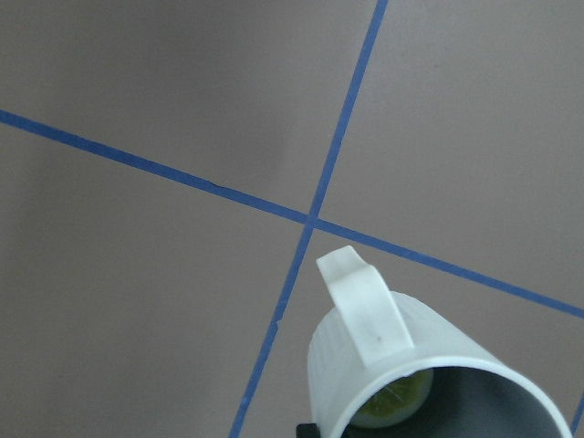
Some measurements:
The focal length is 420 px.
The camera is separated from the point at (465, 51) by 43.0 cm.
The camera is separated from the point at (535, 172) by 46.0 cm.
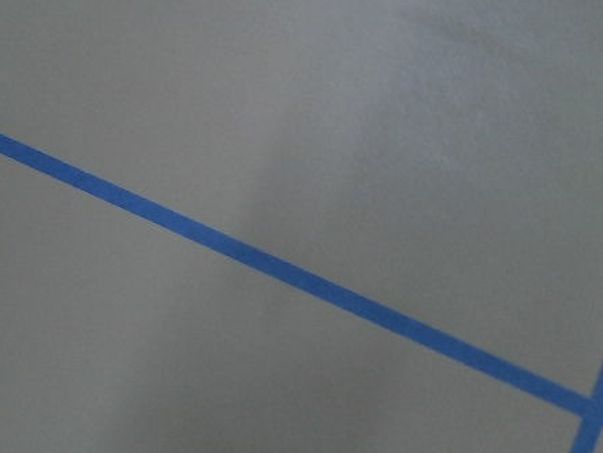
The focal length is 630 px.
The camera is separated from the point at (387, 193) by 33.0 cm.
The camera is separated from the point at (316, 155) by 33.4 cm.
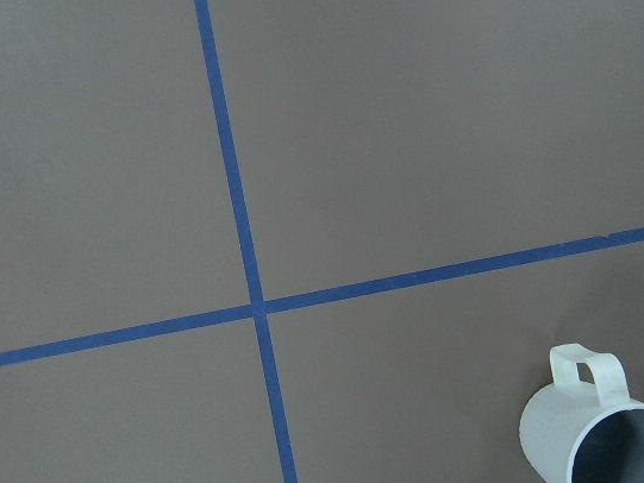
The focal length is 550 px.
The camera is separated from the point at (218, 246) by 42.3 cm.
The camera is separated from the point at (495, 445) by 40.8 cm.
